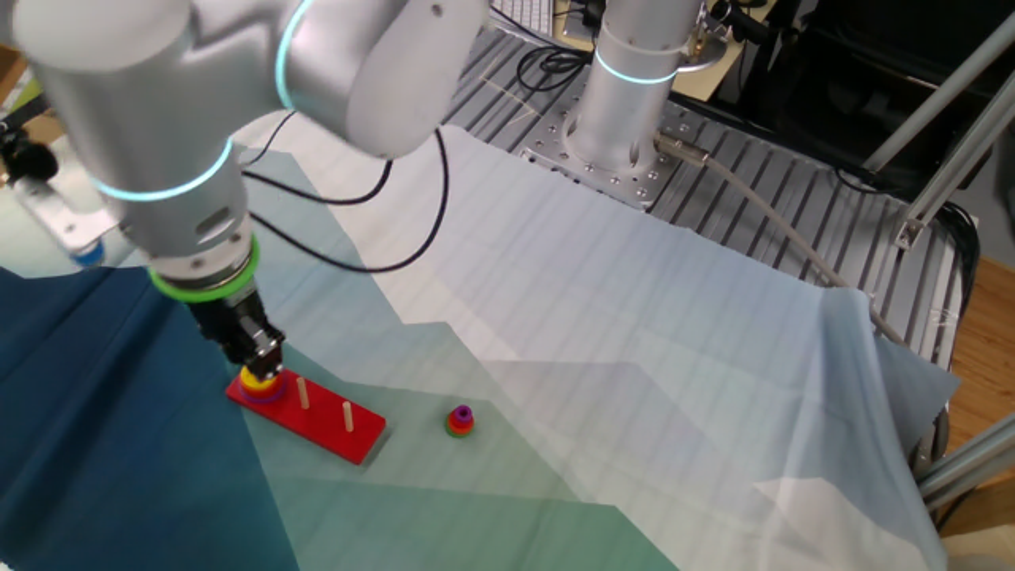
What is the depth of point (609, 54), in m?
1.014
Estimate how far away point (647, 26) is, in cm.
95.1
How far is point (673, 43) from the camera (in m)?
0.975
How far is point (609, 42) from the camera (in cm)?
100.4
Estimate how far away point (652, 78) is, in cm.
101.5
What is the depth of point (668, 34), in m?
0.959
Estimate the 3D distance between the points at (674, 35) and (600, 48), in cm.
11.5
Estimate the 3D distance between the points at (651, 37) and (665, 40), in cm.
2.1
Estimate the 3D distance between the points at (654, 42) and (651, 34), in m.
0.013
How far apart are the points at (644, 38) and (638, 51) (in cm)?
2.1
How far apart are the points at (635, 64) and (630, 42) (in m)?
0.034
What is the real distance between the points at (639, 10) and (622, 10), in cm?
2.8
